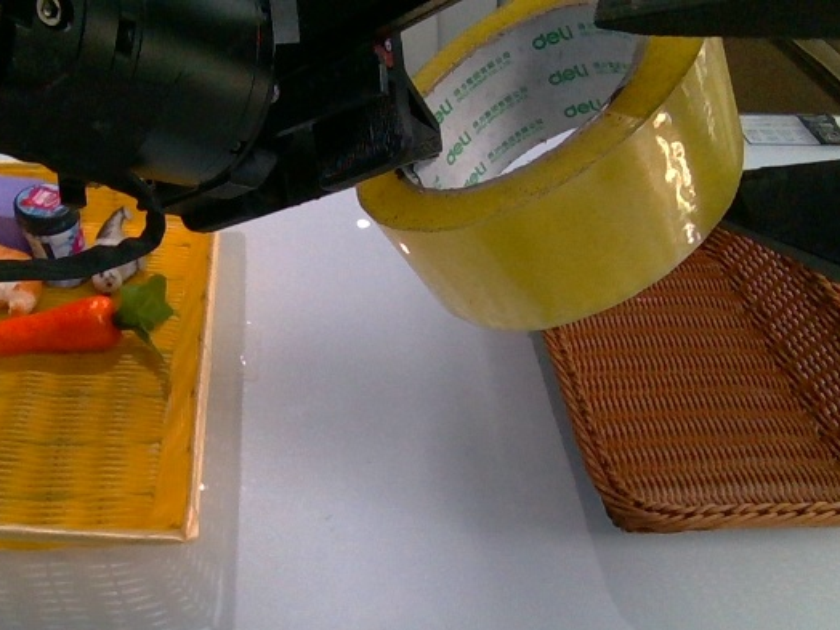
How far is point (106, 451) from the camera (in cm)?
46.9
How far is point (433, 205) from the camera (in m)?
0.184
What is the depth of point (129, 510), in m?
0.430
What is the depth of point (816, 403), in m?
0.487
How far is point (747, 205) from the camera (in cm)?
20.6
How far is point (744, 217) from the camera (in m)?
0.206
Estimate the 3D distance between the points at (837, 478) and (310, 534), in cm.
38.2
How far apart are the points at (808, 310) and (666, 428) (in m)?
0.174
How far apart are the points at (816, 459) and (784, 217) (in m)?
0.354
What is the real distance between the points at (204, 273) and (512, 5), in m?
0.338
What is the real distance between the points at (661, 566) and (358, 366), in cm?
27.0
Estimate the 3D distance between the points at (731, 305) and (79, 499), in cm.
57.0
